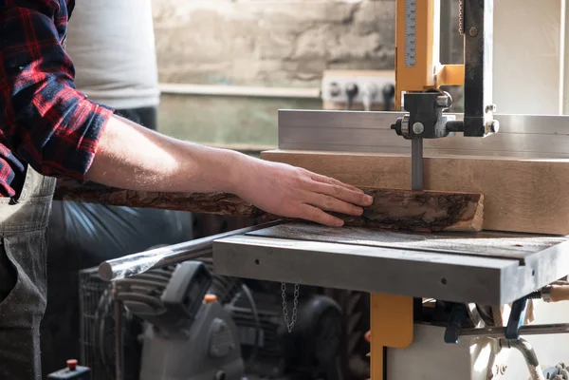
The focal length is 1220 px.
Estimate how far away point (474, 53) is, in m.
1.958
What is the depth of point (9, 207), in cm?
232.3
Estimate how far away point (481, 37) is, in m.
1.949
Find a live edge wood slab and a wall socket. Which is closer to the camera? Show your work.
Live edge wood slab: pixel (373, 218), depth ≈ 207.8 cm
Wall socket: pixel (357, 86), depth ≈ 429.6 cm
Compare the depths: 207.8 < 429.6
Closer: live edge wood slab
